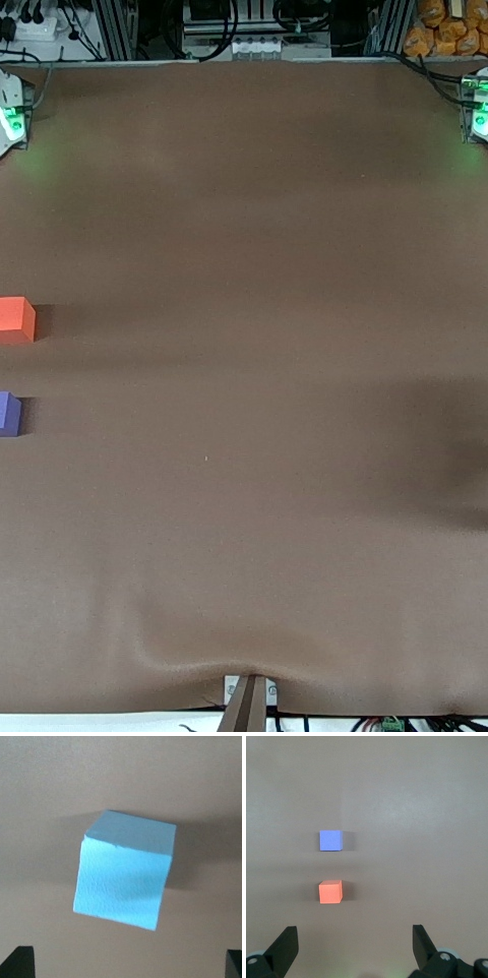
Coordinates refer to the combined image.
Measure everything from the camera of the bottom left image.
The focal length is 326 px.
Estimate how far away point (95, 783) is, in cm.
24.5
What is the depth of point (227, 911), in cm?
27.4
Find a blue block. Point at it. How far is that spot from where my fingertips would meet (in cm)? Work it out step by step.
Where the fingertips would meet: pixel (130, 967), depth ≈ 16.4 cm
Blue block: pixel (126, 879), depth ≈ 21.3 cm
Forward = object depth − fingertip depth = 21.3 − 16.4 = 4.9 cm
Right of the fingertips ≈ -0.6 cm
Down from the fingertips ≈ -4.0 cm
Straight-line distance = √(forward² + right² + down²) = √(4.9² + (-0.6)² + (-4.0)²) = 6.4 cm
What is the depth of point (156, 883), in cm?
21.1
